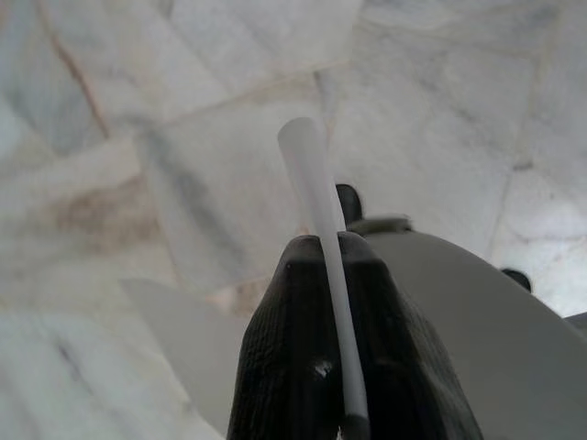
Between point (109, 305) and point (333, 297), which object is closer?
point (333, 297)

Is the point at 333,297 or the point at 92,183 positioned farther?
the point at 92,183

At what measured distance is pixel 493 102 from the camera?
619 millimetres

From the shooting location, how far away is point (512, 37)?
24.42 inches

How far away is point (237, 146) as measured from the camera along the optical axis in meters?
0.651

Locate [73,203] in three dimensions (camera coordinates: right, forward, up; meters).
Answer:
(-0.405, 0.681, 0.027)

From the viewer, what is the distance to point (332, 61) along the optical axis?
2.097 feet

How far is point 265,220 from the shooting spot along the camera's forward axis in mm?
647

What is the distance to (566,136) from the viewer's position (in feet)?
2.015

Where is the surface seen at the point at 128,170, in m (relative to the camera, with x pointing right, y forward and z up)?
(-0.298, 0.669, 0.086)

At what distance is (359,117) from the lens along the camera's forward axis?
632 millimetres

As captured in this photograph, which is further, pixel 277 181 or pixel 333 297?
pixel 277 181

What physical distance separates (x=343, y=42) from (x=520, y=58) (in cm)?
29.9

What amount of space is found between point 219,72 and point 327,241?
0.648 meters

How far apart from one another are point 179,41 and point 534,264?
727 millimetres

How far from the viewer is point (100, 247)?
67.8 cm

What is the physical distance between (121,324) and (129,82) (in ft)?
1.455

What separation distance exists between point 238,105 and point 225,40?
121 mm

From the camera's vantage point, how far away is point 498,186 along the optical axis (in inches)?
24.28

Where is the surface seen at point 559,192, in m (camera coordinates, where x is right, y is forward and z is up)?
(0.445, 0.614, 0.043)

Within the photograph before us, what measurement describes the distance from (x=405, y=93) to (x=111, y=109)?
0.524m
